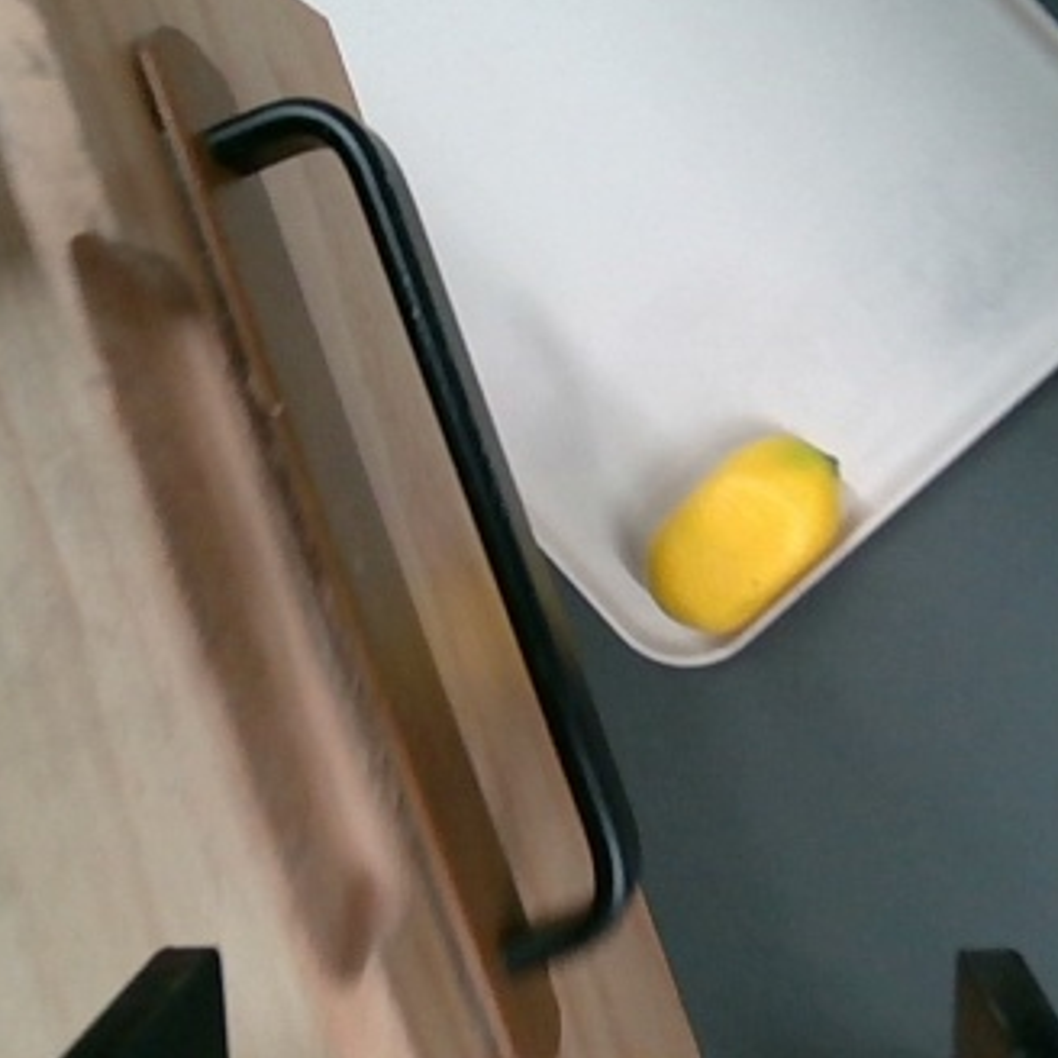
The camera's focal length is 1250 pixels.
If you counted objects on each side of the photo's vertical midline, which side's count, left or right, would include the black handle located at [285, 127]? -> Left.
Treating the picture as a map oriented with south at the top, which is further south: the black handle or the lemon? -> The black handle.
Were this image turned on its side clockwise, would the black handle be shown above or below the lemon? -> Above.
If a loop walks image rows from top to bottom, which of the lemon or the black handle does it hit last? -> The lemon.
